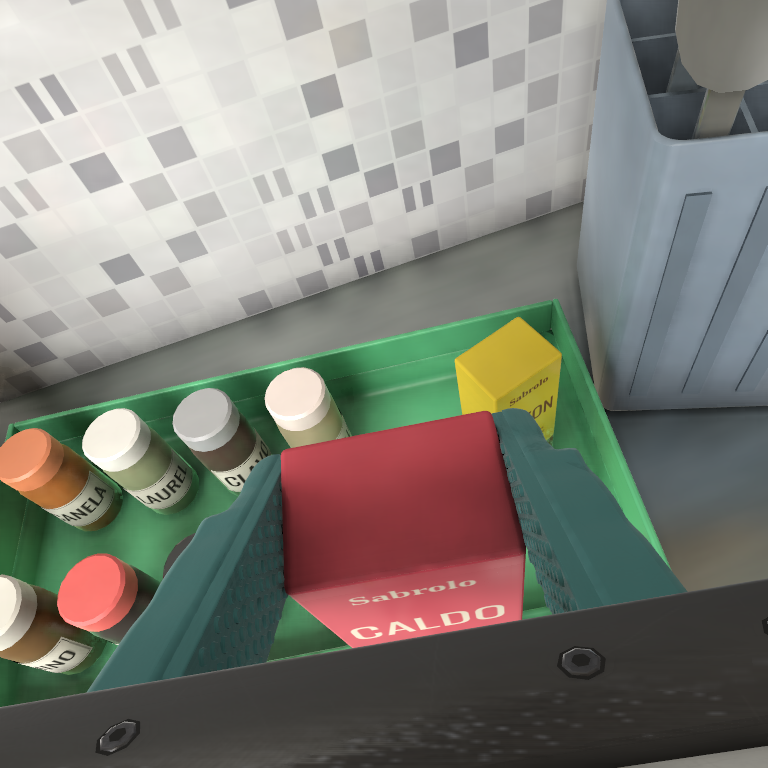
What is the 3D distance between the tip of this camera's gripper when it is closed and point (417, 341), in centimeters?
31.2

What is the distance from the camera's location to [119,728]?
0.068 metres

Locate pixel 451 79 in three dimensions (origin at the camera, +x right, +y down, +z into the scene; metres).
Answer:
(0.053, -0.240, 0.482)

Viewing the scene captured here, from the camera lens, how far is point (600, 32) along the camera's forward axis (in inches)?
19.16

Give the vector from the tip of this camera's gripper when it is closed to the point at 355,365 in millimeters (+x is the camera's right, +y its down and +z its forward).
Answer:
(-27, -41, 319)

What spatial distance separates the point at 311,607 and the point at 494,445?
0.063 meters

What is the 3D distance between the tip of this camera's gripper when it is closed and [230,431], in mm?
272

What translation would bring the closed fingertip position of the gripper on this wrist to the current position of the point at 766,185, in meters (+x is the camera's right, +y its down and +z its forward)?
(0.185, -0.124, 0.118)

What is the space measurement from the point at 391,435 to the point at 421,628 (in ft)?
0.232

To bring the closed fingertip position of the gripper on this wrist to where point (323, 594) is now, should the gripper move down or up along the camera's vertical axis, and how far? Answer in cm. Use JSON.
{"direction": "down", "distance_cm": 2.6}

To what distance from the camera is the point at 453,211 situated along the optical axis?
58.9cm

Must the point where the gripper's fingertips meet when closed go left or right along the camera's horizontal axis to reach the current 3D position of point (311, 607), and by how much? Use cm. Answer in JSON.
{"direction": "left", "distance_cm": 2.3}

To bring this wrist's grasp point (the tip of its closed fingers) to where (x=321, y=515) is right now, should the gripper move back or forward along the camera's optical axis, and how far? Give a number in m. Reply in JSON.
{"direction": "back", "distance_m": 0.028}

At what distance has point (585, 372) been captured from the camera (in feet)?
1.428

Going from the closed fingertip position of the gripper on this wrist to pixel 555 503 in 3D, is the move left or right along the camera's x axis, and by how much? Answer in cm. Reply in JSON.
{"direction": "right", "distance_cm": 2.9}

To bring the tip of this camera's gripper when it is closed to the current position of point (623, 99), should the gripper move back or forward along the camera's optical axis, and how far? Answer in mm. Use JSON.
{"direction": "forward", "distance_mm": 164}

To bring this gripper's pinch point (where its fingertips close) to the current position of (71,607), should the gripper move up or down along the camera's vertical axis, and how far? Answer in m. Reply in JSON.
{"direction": "down", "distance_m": 0.109}

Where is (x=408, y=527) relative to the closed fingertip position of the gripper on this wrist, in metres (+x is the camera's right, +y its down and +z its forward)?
(0.002, 0.009, -0.034)

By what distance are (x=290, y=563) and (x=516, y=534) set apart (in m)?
0.055

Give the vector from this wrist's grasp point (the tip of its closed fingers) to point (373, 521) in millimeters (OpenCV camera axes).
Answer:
(-7, 9, -32)
